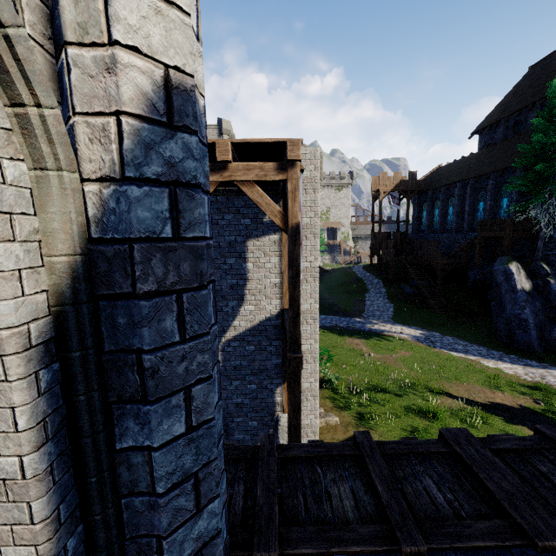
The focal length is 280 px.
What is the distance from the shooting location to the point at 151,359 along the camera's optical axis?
125 centimetres

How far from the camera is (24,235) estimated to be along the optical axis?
991 mm

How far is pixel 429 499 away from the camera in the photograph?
2.30 m

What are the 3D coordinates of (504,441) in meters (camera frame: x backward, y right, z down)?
(-2.87, 2.34, 1.69)

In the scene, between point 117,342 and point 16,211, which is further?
point 117,342

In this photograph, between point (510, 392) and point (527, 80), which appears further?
point (527, 80)

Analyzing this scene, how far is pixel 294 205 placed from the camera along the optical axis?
557cm

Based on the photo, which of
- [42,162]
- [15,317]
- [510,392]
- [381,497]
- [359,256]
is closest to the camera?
[15,317]

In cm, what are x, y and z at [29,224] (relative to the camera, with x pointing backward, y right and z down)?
(-101, -90, -19)

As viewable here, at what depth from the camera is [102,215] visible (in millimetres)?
1153

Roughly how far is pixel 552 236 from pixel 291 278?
85.6 feet

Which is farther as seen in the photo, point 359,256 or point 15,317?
point 359,256

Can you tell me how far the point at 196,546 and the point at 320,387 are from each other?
47.3 feet

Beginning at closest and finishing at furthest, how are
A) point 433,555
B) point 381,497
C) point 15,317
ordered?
point 15,317
point 433,555
point 381,497

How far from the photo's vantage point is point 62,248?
1078mm

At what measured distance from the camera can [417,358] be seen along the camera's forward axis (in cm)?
1834

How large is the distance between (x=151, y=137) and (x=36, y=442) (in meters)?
1.25

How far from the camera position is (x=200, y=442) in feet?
4.85

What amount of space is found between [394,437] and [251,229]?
32.2 feet

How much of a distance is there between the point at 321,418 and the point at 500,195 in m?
28.2

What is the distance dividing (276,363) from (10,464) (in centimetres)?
954

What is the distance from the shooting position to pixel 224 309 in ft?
32.3

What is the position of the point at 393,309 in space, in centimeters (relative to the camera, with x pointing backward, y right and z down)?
(-2867, 1187, 327)
